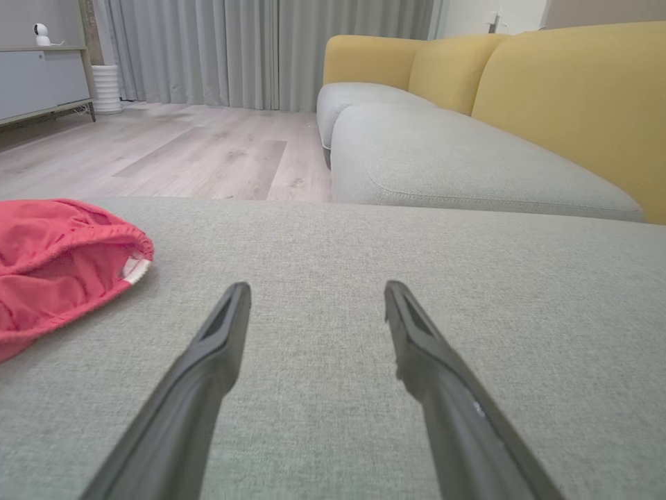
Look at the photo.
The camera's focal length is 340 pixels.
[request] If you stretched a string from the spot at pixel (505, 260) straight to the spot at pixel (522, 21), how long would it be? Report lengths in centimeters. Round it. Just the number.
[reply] 200
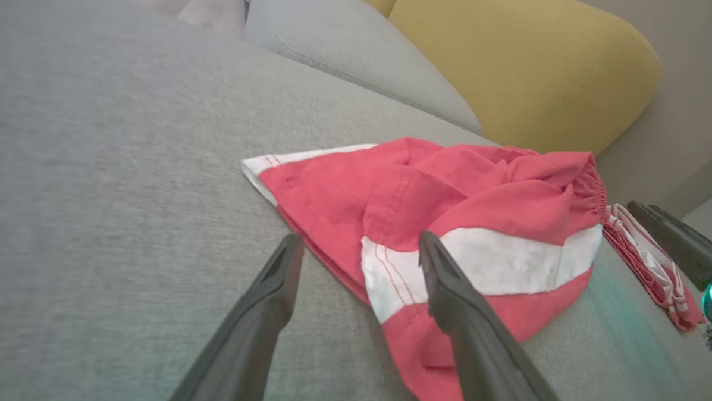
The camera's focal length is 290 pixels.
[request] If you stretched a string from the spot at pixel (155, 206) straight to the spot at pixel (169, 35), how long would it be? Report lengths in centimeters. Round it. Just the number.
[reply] 19
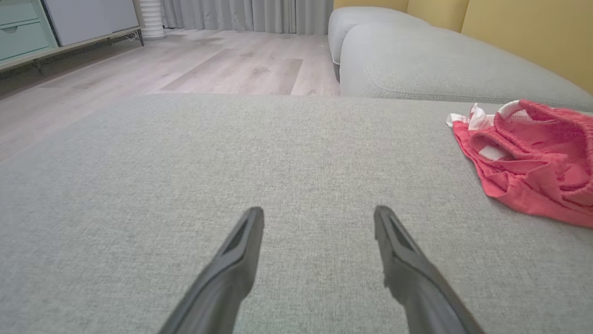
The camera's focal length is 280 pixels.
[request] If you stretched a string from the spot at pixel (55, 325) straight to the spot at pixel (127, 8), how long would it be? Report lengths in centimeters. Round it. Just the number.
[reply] 291
